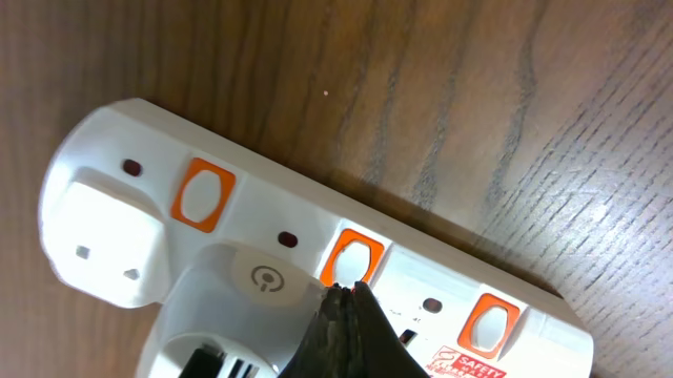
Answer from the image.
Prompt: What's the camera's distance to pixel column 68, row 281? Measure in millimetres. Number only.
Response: 122

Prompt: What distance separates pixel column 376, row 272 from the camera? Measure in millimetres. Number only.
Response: 114

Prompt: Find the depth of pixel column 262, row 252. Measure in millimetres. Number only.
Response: 102

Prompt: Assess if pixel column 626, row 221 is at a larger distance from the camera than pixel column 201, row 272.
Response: Yes.

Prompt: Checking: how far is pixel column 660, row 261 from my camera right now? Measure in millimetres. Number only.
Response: 124

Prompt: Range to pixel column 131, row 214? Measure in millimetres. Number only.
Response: 107

